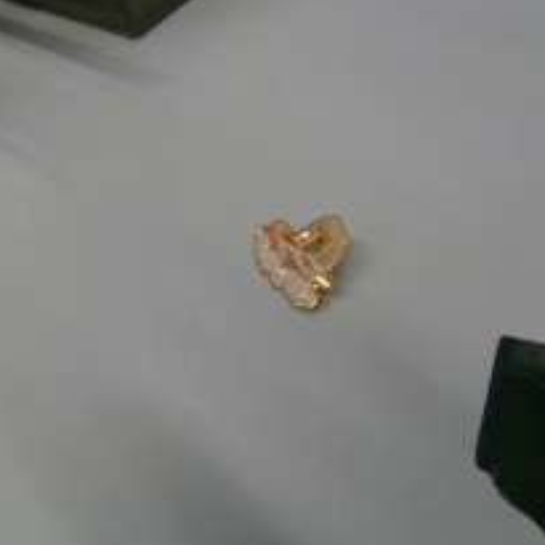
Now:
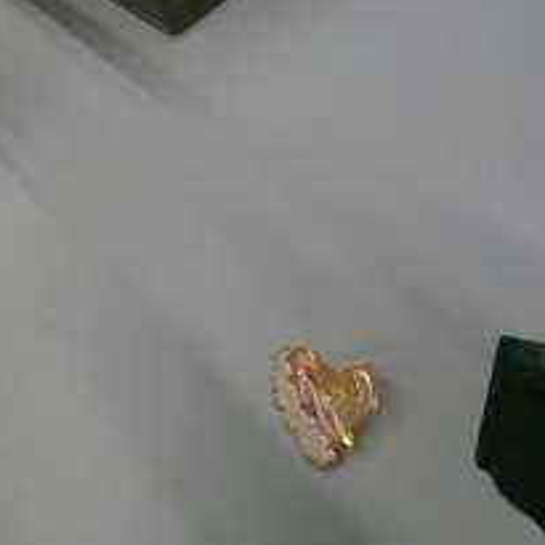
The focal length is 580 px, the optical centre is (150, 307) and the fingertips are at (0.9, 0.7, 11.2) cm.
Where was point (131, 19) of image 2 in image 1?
[95, 32]
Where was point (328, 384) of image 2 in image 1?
[304, 241]
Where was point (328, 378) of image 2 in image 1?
[304, 237]
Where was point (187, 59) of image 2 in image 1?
[150, 54]
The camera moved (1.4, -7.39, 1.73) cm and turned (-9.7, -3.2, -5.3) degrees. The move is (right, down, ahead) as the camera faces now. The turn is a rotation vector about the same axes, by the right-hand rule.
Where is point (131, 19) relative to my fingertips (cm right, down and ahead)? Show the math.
In image 1: (95, 32)
Lens distortion: small
Without the rotation = (95, 32) rotated by (9.7, 3.2, 5.3) degrees = (157, -102)
Disparity in y = -102 - 19 = -121 px
Pixels from centre = -102 - 307 = -409 px
Depth = (focal length * move down - pixels from centre * move ahead) / disparity = (580 * (-7.39) - (-409) * 1.73) / (-121) = (-4286.2 - (-707.57)) / (-121) = -3578.63 / (-121) = 29.6 cm
Right of the camera = (x - centre x) * depth / focal length = (131 - 150) * 29.6 / 580 = -1.0 cm
Down from the camera = (y - centre y) * depth / focal length = (19 - 307) * 29.6 / 580 = -14.7 cm
From the fingertips = (right, down, depth) - fingertips = (-1.0, -14.7, 29.6) - (0.9, 0.7, 11.2) = (-1.9, -15.4, 18.4) cm
Would closing now pinch that exact spot? no
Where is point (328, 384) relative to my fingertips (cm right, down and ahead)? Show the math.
In image 1: (304, 241)
Lens distortion: small
Without the rotation = (304, 241) rotated by (9.7, 3.2, 5.3) degrees = (355, 154)
Disparity in y = 154 - 384 = -230 px
Pixels from centre = 154 - 307 = -153 px
Depth = (focal length * move down - pixels from centre * move ahead) / disparity = (580 * (-7.39) - (-153) * 1.73) / (-230) = (-4286.2 - (-264.69)) / (-230) = -4021.51 / (-230) = 17.5 cm
Right of the camera = (x - centre x) * depth / focal length = (328 - 150) * 17.5 / 580 = 5.4 cm
Down from the camera = (y - centre y) * depth / focal length = (384 - 307) * 17.5 / 580 = 2.3 cm
From the fingertips = (right, down, depth) - fingertips = (5.4, 2.3, 17.5) - (0.9, 0.7, 11.2) = (4.5, 1.6, 6.3) cm
Would closing now pinch that exact spot? no
